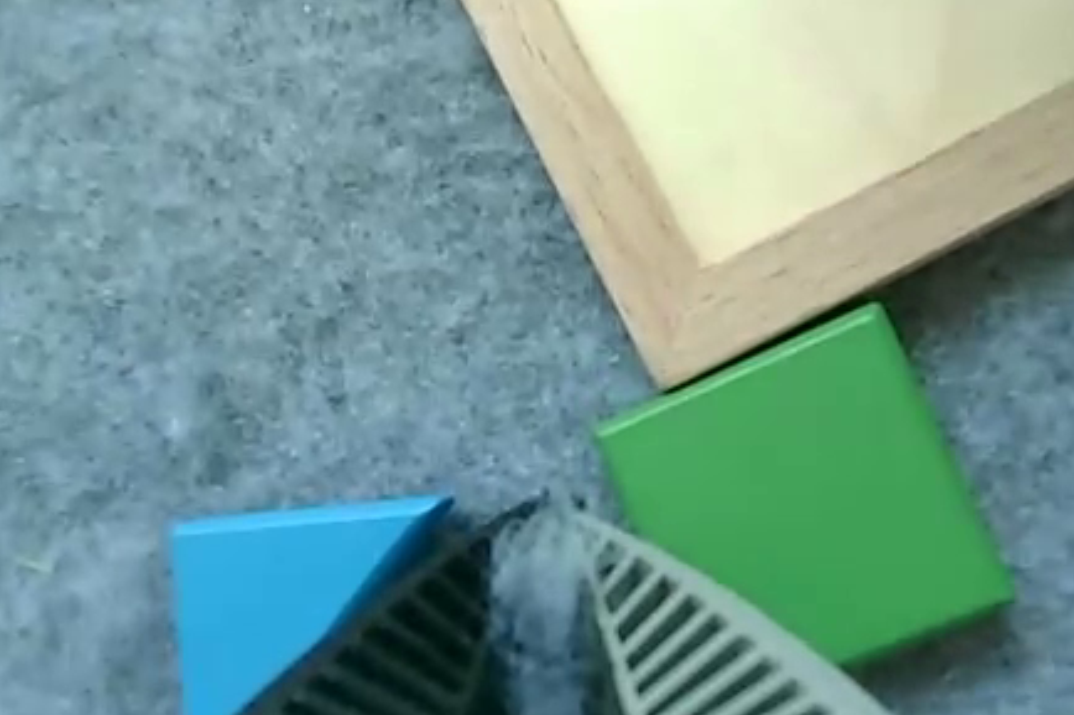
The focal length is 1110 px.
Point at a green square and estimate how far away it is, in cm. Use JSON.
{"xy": [805, 498], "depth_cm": 12.0}
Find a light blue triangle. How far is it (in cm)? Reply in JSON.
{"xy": [283, 575], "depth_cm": 12.9}
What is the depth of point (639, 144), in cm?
12.8
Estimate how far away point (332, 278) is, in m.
0.140
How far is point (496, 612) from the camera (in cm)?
11.6
